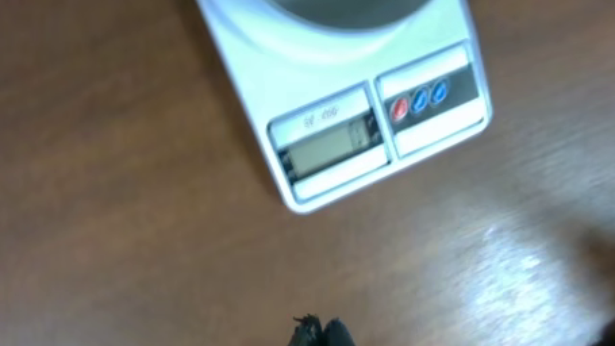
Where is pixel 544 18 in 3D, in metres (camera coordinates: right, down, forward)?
(0.171, -0.112, 0.311)

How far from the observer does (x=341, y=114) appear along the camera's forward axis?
0.271m

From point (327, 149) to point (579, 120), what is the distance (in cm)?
20.2

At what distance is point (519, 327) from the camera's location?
0.333 m

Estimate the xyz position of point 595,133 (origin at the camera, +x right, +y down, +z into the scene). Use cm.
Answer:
(22.3, -3.1, 32.8)

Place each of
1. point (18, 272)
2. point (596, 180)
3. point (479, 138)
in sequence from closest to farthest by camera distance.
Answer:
point (18, 272) → point (479, 138) → point (596, 180)

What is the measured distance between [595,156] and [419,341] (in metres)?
0.199

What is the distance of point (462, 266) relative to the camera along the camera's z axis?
0.319 meters

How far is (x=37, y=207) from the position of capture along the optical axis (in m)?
0.266

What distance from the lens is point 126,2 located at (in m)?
0.264

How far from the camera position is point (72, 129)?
26.5cm

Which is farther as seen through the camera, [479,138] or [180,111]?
[479,138]

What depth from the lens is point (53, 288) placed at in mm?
272

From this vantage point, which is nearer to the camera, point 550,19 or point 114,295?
point 114,295

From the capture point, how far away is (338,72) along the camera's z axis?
0.266m

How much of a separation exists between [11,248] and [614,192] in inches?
16.87

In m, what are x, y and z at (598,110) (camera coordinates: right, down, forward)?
(0.224, -0.049, 0.327)

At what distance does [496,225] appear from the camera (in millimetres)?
321

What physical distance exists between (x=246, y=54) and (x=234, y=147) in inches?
2.35

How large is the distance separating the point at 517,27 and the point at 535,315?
22.1cm

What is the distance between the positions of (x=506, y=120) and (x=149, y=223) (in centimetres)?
25.6

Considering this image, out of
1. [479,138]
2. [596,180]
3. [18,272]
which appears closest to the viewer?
[18,272]

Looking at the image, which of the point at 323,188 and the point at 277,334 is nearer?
the point at 323,188
